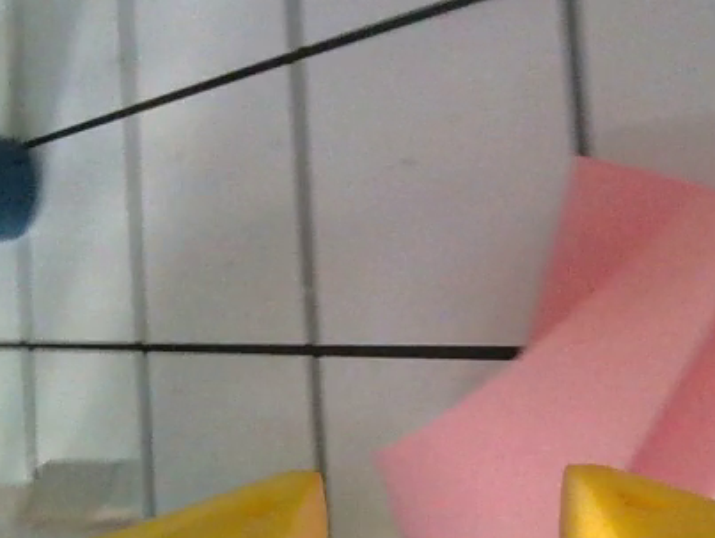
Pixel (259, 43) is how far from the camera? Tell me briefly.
Pixel (259, 43) sits 25.1 centimeters from the camera.
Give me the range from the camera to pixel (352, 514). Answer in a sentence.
Seen from the camera, pixel (352, 514) lies at a depth of 23.0 centimeters.
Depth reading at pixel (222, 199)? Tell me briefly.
Measured from the camera, pixel (222, 199) is 26.7 centimeters away.
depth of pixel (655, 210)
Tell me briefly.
Measured from the camera, pixel (655, 210) is 16.2 centimeters away.
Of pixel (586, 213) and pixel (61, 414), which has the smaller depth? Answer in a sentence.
In this photo, of pixel (586, 213) and pixel (61, 414), the one closer to the camera is pixel (586, 213).
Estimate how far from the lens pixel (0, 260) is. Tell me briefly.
In camera coordinates, pixel (0, 260) has a depth of 38.7 centimeters.
